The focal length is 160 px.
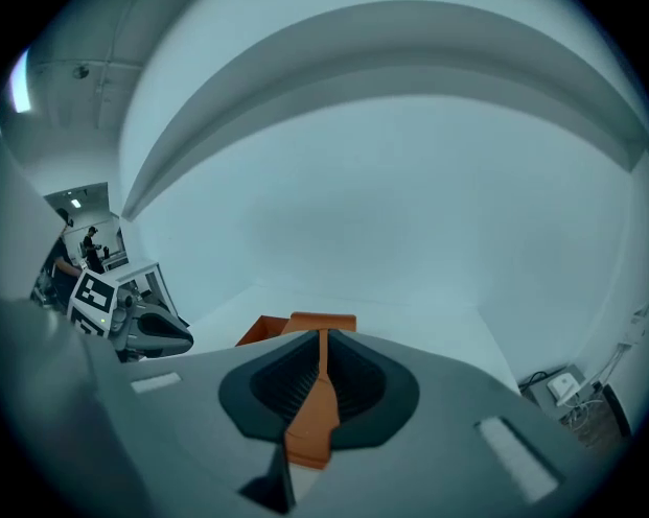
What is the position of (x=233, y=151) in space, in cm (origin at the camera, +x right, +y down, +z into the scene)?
(-25.2, -29.3, 35.0)

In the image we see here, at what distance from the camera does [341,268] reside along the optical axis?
387mm

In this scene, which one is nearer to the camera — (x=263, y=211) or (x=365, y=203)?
(x=365, y=203)

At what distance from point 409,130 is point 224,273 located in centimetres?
73.9

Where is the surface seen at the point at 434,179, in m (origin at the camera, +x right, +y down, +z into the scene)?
(0.199, -0.145, 0.233)

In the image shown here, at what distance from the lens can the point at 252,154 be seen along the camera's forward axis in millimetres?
335

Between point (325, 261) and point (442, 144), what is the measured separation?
35.0cm

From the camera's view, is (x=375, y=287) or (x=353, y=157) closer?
(x=353, y=157)

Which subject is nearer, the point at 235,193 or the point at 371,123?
the point at 371,123

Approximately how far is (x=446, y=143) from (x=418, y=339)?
38.5 centimetres

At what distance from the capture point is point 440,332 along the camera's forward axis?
280 millimetres

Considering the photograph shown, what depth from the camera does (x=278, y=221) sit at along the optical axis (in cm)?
39.3

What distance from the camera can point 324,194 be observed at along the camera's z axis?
1.054 feet

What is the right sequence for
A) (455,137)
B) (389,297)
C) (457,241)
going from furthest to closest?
(389,297) → (457,241) → (455,137)

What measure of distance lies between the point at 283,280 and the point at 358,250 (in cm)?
25.6

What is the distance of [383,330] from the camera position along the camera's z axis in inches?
12.93

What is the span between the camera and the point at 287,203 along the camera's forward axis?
1.182 feet

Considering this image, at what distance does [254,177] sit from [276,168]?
74mm

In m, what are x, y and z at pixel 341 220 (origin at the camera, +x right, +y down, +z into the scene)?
(0.036, -0.082, 0.334)

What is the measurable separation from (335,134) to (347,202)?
5.46 inches

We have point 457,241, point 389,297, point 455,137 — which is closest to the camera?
point 455,137

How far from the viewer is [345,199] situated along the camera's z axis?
0.311 m

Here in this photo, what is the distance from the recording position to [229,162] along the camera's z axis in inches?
14.51
